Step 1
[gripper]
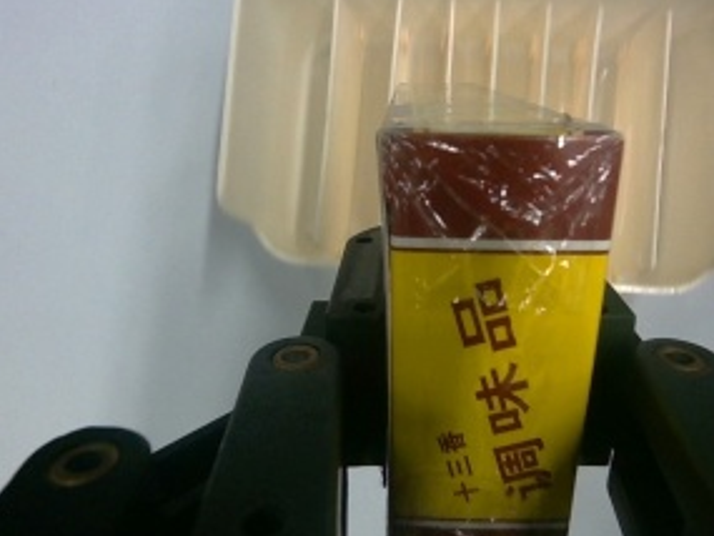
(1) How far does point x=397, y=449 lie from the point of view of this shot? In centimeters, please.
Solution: 7.6
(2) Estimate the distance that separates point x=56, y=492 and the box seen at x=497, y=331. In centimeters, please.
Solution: 5.2
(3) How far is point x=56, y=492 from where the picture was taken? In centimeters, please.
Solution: 5.9
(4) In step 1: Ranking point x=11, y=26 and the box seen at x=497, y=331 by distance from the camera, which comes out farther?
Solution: point x=11, y=26
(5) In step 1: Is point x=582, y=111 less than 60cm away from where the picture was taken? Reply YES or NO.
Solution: YES
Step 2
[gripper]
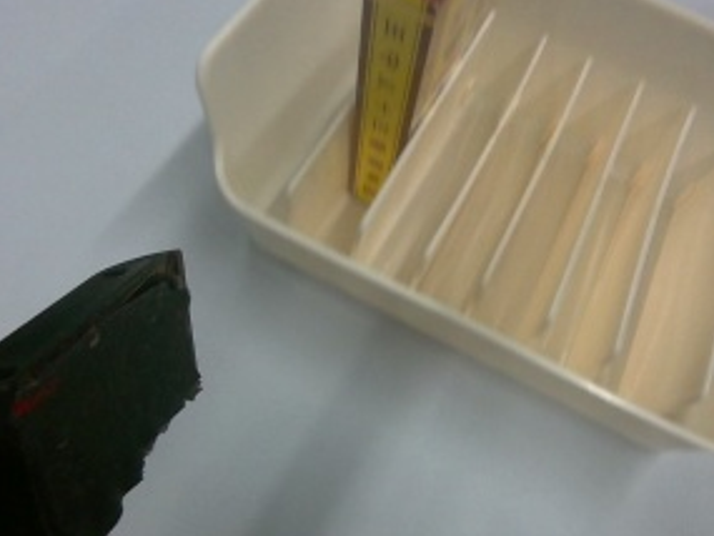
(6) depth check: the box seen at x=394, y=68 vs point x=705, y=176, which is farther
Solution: point x=705, y=176
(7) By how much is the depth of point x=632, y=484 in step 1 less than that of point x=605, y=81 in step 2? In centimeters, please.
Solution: 16.2
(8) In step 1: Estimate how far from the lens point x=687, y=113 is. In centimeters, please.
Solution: 27.1
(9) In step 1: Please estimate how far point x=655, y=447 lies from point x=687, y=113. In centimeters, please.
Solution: 27.2
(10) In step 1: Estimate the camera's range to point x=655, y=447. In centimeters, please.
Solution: 6.2
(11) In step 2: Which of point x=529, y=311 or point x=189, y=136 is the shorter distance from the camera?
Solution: point x=529, y=311
